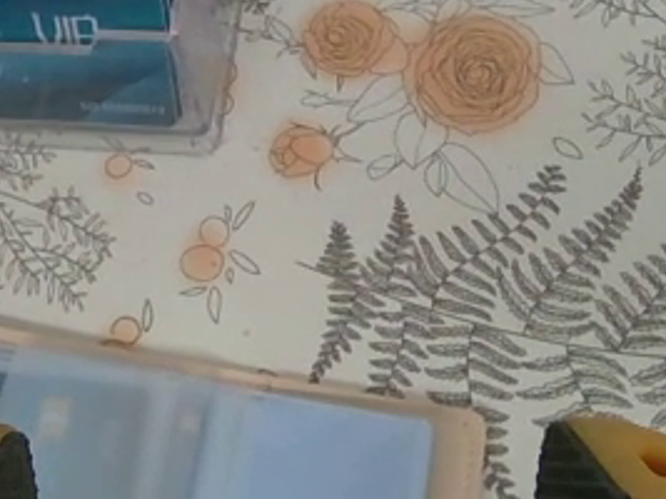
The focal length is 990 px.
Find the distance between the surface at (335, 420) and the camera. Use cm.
The camera is 26.2 cm from the surface at (335, 420).
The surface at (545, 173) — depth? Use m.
Estimated at 0.283 m.
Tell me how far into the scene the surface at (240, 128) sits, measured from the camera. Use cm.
Somewhere near 30.2 cm.
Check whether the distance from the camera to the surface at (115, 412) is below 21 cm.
no
